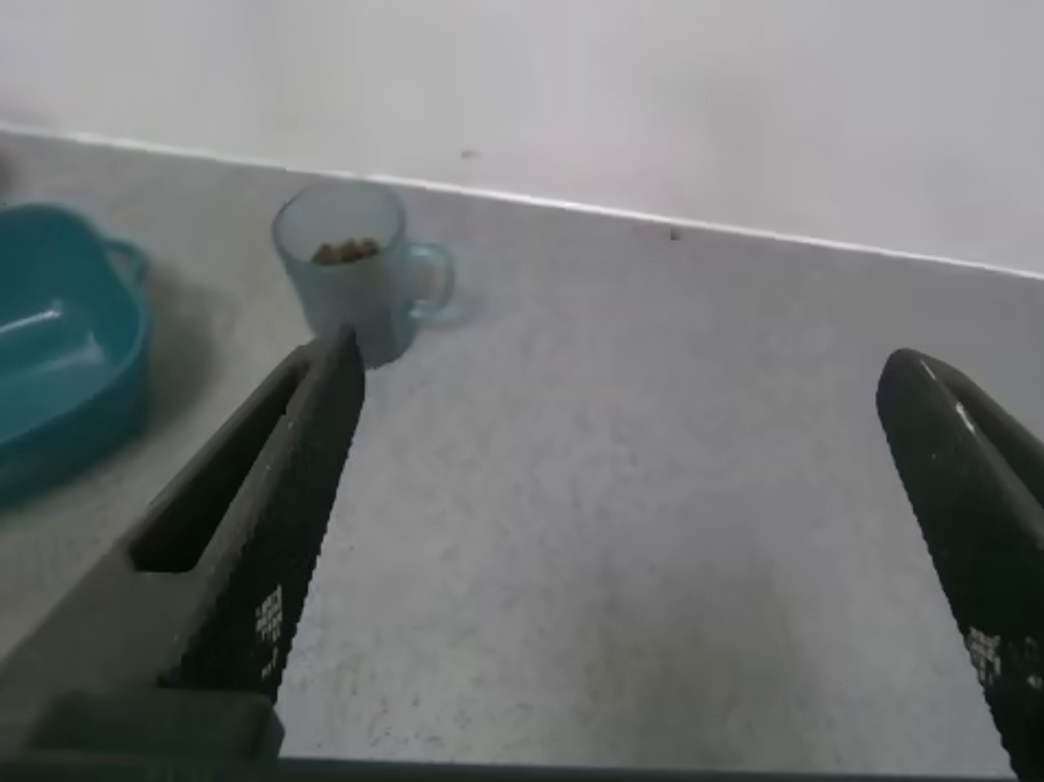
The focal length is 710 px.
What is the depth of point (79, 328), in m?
0.532
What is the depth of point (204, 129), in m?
0.654
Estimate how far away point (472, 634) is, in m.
0.410
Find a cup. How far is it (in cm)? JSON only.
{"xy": [359, 291], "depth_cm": 45.4}
